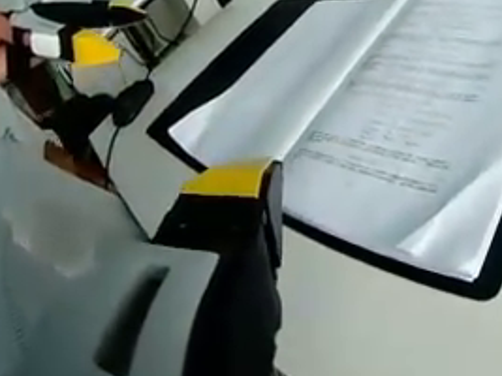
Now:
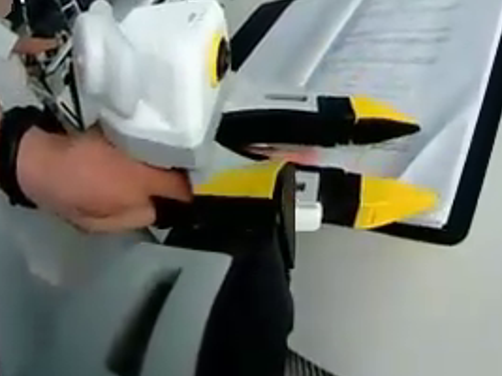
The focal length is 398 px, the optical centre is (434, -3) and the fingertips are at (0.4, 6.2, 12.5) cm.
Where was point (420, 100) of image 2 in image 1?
[456, 140]
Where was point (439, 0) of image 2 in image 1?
[479, 34]
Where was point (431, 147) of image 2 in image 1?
[466, 194]
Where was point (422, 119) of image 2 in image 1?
[457, 161]
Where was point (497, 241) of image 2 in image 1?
out of view
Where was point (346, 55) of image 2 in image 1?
[376, 77]
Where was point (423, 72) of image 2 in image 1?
[461, 110]
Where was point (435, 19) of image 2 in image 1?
[474, 54]
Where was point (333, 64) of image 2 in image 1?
[361, 85]
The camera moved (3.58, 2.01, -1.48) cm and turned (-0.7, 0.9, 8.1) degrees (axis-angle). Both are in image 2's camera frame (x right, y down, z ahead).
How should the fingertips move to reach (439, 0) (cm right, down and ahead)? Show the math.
Match in image 1: (479, 34)
Lens distortion: small
With the camera's turn undone = (479, 34) rotated by (0.7, -0.9, -8.1) degrees = (477, 23)
Shift in x = 477 - 439 = 38 px
Pixels from centre = 477 - 434 = 43 px
Depth = (focal length · move right - pixels from centre · move ahead) / shift = (398 · 3.58 - 43 · (-1.48)) / 38 = (1424.84 - (-63.64)) / 38 = 1488.48 / 38 = 39.2 cm
Right of the camera = (x - centre x) · depth / focal length = (439 - 434) · 39.2 / 398 = 0.5 cm
Down from the camera = (y - centre y) · depth / focal length = (0 - (-3)) · 39.2 / 398 = 0.3 cm
Offset = (right, down, depth) - fingertips = (0.5, 0.3, 39.2) - (0.4, 6.2, 12.5) = (0.1, -5.9, 26.7) cm
Between the fingers? no
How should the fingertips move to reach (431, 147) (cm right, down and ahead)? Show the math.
Match in image 1: (466, 194)
Lens distortion: too large to triangulate
Depth ≈ 23.5 cm
Right of the camera ≈ -0.2 cm
Down from the camera ≈ 9.3 cm
Offset = (right, down, depth) - fingertips = (-0.2, 9.3, 23.5) - (0.4, 6.2, 12.5) = (-0.6, 3.1, 11.0) cm
Between the fingers? no
